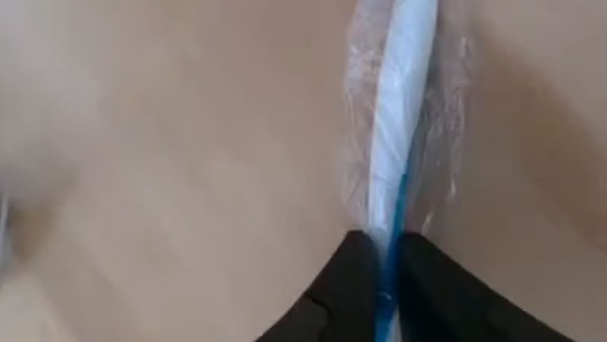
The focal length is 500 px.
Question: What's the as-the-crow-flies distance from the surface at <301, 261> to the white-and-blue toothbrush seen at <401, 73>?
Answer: They're about 0.049 meters apart.

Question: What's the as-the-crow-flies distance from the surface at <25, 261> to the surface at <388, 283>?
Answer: They're about 0.110 meters apart.

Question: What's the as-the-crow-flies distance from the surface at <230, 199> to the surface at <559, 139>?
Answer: They're about 0.073 meters apart.

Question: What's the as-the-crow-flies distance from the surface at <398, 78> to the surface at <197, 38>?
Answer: They're about 0.052 meters apart.

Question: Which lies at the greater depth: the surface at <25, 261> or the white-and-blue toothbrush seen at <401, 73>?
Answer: the surface at <25, 261>

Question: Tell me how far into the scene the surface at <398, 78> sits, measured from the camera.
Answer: The camera is 0.094 meters from the surface at <398, 78>.

